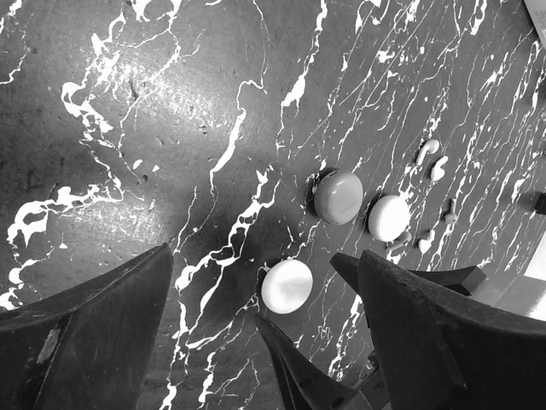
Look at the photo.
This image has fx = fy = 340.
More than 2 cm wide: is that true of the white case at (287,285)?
Yep

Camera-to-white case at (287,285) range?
28.8 cm

